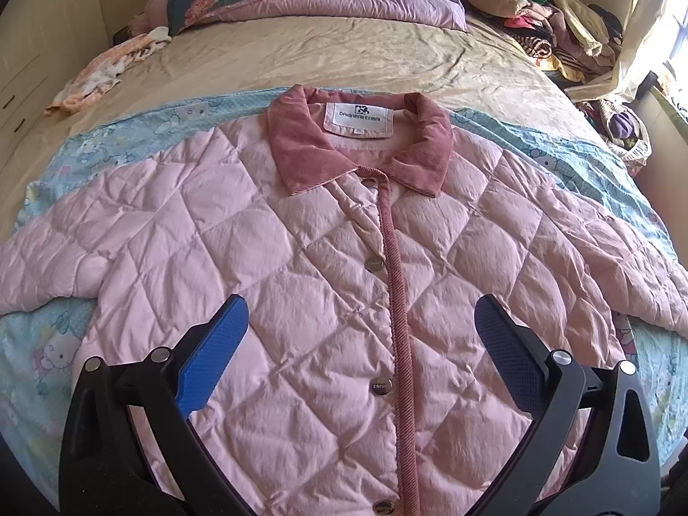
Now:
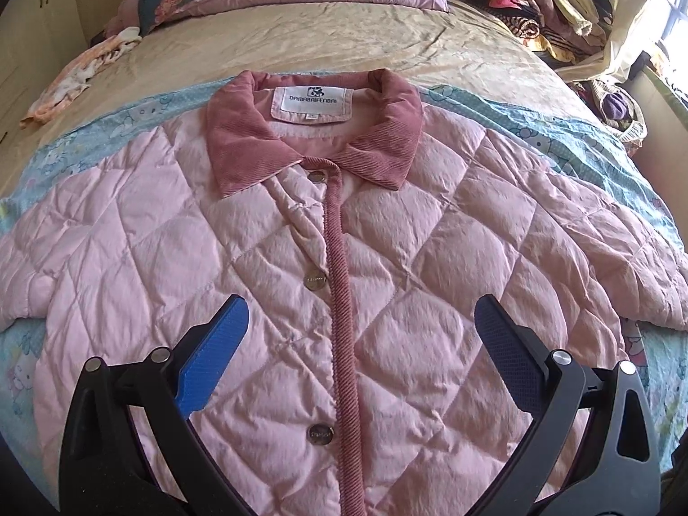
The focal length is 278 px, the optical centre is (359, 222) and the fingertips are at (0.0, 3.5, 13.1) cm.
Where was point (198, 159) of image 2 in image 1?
[263, 161]
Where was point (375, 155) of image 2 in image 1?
[416, 168]
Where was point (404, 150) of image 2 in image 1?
[439, 165]
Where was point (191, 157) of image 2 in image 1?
[255, 158]
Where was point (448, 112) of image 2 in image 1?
[472, 134]
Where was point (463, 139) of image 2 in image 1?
[484, 158]
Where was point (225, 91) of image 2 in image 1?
[283, 102]
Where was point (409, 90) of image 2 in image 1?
[441, 114]
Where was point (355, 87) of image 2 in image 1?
[394, 107]
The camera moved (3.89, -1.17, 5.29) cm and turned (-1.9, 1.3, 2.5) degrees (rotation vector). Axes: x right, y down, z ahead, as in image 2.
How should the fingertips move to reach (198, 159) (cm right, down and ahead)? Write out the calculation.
Same point in image 1: (263, 161)
Lens distortion: too large to triangulate
Estimated depth ≈ 22.7 cm
Right of the camera ≈ -15.2 cm
Down from the camera ≈ -5.9 cm
Offset = (right, down, depth) − fingertips = (-15.2, -5.9, 22.7) − (0.0, 3.5, 13.1) = (-15.2, -9.4, 9.6) cm
If I closed now, would that point be between the fingertips? no
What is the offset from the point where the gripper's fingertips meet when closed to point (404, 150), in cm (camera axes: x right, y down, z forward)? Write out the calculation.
Same point in image 1: (439, 165)
Lens distortion: too large to triangulate
Estimated depth ≈ 24.9 cm
Right of the camera ≈ 4.2 cm
Down from the camera ≈ -6.7 cm
Offset = (right, down, depth) − fingertips = (4.2, -6.7, 24.9) − (0.0, 3.5, 13.1) = (4.2, -10.2, 11.8) cm
If I closed now, would that point be between the fingertips? no
